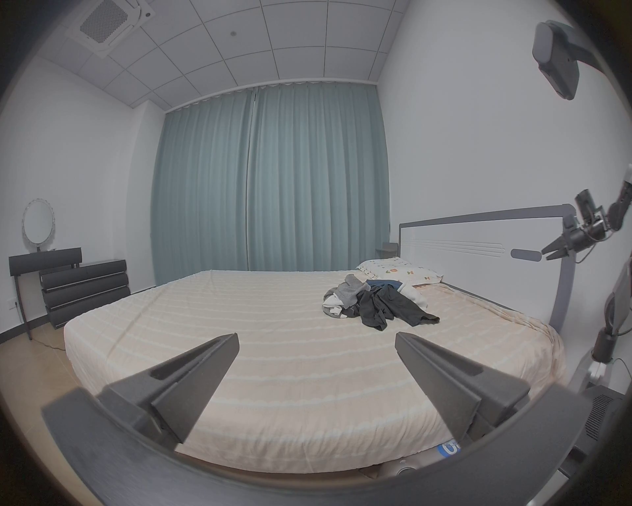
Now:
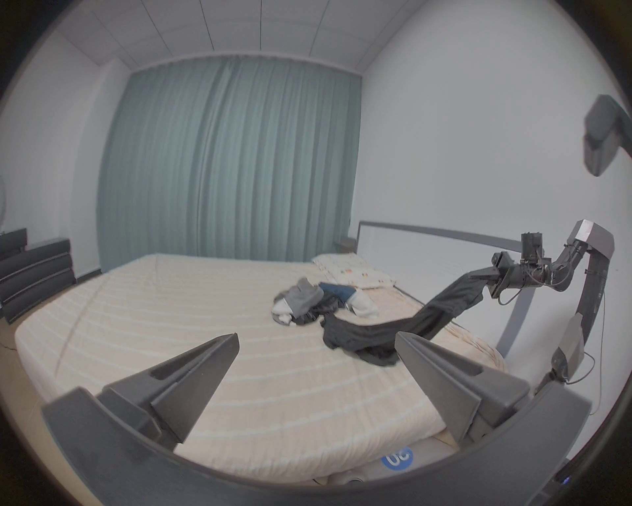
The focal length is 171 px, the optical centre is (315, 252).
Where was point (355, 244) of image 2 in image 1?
[397, 248]
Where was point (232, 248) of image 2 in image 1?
[280, 262]
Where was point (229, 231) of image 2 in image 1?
[276, 247]
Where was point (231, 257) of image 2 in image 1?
[279, 270]
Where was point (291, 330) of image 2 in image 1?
[342, 321]
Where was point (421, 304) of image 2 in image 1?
[470, 295]
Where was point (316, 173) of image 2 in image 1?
[351, 184]
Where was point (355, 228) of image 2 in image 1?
[396, 233]
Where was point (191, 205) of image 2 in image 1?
[240, 226]
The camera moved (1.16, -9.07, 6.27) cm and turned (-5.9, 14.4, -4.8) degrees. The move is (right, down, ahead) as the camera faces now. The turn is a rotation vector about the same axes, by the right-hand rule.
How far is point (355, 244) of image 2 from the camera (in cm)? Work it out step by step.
Match in image 1: (397, 248)
Lens distortion: small
With the camera's turn undone = (397, 248) rotated by (5.9, -14.4, 4.8) degrees = (350, 236)
Parallax in y = 236 - 244 = -8 px, too small to triangulate
Estimated depth ≈ 175.4 cm
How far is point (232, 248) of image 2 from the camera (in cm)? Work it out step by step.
Match in image 1: (280, 262)
Lens distortion: small
With the camera's turn undone = (280, 262) rotated by (5.9, -14.4, 4.8) degrees = (232, 239)
Parallax in y = 239 - 248 = -9 px, too small to triangulate
Estimated depth ≈ 174.6 cm
